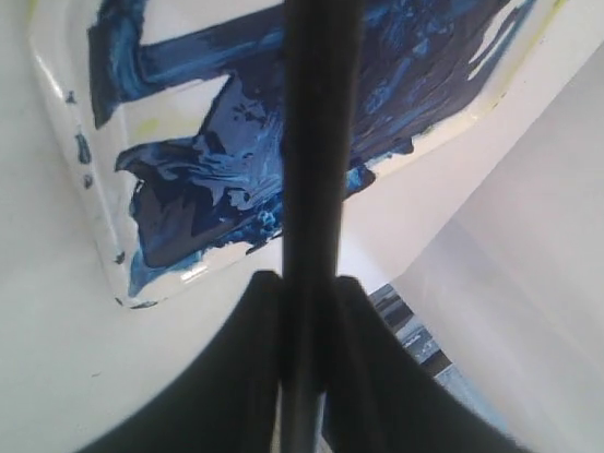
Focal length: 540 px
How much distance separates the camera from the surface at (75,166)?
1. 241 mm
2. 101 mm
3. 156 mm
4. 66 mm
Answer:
3
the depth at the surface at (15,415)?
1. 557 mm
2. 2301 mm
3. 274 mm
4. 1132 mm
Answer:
3
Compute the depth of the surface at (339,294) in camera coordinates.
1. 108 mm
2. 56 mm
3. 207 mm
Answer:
1
